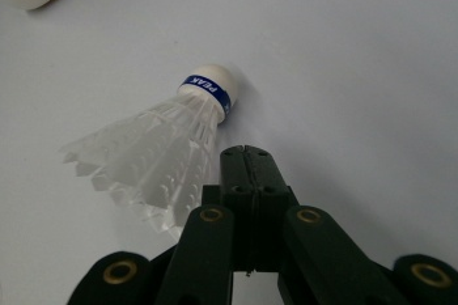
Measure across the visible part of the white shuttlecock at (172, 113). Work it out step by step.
Real span: about 8.0 cm
Edges: (115, 200), (204, 66)
Span in pixels = sqrt((204 - 115)^2 + (200 - 66)^2) = 161 px
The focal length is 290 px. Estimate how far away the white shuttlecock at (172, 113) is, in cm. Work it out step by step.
Distance from the camera = focal length * real span / span in pixels = 290 * 8.0 / 161 = 14.4 cm
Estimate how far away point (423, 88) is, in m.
0.120
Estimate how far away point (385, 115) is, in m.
0.121
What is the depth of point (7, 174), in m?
0.187
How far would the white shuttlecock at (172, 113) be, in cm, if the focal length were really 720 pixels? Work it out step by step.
Distance from the camera = focal length * real span / span in pixels = 720 * 8.0 / 161 = 35.8 cm
